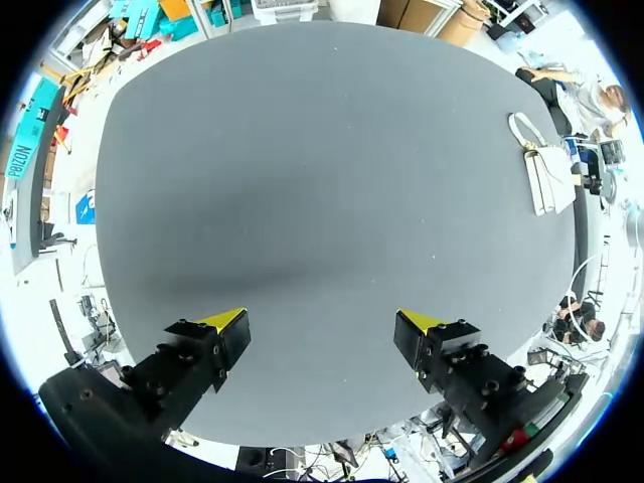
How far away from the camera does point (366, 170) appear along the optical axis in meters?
0.23

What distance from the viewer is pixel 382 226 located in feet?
0.76

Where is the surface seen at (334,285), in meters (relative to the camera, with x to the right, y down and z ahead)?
(0.014, 0.050, 0.230)

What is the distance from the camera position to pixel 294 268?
0.23m

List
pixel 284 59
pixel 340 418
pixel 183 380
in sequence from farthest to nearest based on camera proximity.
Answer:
1. pixel 340 418
2. pixel 284 59
3. pixel 183 380

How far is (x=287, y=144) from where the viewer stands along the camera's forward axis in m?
0.22

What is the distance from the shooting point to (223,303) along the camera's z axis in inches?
8.62

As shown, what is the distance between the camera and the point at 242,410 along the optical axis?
0.743ft

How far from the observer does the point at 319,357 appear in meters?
0.23

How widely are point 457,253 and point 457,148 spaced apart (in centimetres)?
14.9

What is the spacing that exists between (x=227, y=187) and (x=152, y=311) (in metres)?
0.20

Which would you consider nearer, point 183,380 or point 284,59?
point 183,380

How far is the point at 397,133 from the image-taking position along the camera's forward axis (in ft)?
0.76

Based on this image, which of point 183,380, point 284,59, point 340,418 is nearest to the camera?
point 183,380

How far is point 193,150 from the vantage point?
0.21 meters

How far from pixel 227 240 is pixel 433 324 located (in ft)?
0.68

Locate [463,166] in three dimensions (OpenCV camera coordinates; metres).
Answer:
(0.202, -0.104, 0.242)

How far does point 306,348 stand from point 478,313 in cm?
26.8

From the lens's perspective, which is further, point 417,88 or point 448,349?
point 417,88

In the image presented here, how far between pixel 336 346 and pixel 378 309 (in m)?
0.07

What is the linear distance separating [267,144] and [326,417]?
382 mm

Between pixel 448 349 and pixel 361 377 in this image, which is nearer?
pixel 448 349

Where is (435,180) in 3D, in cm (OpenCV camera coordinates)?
(14.5, -7.5, 23.8)
